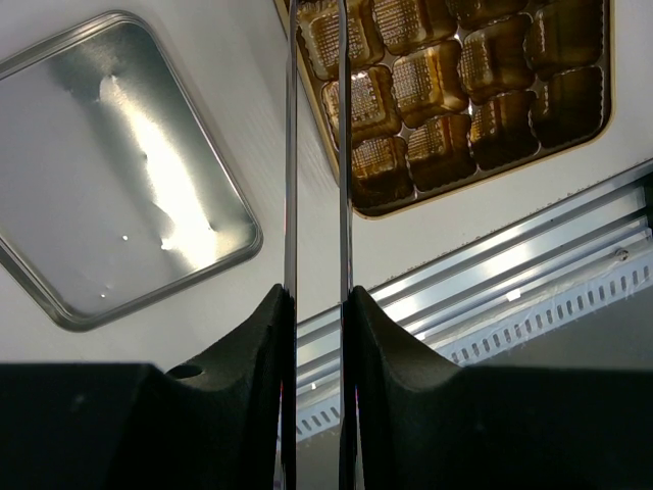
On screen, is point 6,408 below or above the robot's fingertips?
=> Below
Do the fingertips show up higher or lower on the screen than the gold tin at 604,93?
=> Lower
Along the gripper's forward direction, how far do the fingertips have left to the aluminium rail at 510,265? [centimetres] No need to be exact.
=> About 13cm
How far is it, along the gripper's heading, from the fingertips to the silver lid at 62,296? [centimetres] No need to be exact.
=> About 10cm
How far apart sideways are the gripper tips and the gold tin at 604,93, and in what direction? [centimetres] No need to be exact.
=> 18cm to the right
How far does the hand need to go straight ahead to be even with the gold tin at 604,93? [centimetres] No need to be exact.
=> About 15cm
